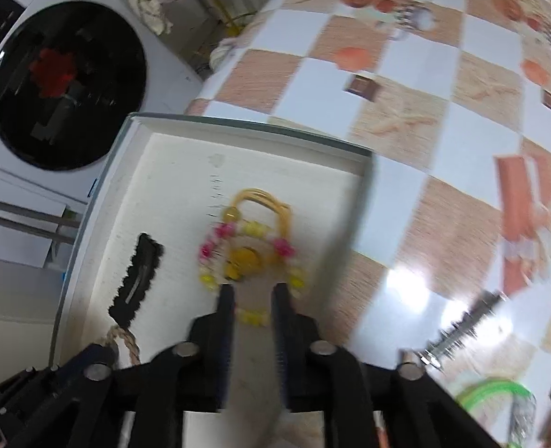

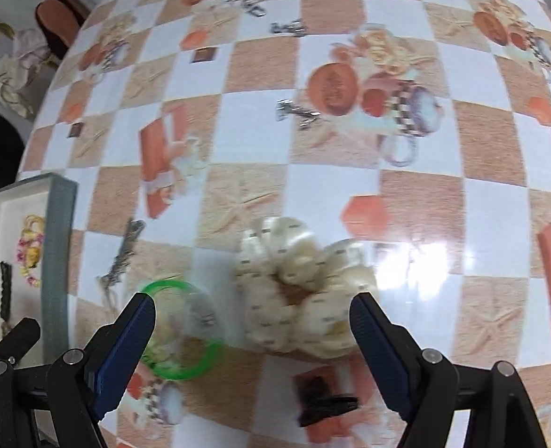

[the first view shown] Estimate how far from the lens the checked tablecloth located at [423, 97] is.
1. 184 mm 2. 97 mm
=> 1
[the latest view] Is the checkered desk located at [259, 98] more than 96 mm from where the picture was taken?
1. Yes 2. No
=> 1
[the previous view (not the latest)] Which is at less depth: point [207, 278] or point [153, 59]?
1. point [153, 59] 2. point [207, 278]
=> 2
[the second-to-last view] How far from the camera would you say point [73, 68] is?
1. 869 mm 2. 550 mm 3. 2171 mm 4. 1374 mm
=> 2
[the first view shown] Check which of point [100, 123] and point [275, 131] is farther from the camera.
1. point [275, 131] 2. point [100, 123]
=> 2
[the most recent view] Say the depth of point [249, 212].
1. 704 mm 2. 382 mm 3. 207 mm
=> 3
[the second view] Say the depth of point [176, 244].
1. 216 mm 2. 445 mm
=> 1
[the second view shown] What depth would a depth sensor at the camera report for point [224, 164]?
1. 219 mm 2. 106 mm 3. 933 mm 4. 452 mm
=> 1
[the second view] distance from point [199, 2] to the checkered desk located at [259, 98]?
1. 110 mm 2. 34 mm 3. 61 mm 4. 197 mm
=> 4
